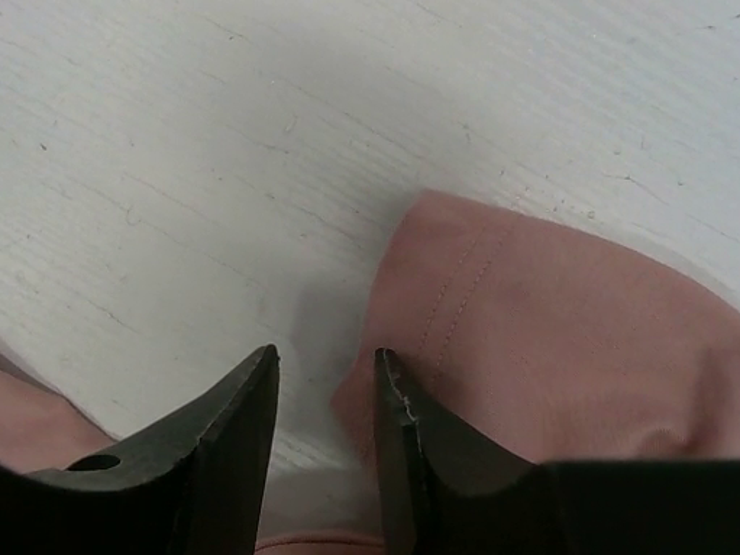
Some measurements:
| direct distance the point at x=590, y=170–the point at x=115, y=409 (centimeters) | 16 |
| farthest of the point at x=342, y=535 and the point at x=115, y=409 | point at x=115, y=409 |
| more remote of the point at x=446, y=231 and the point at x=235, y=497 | point at x=446, y=231 |
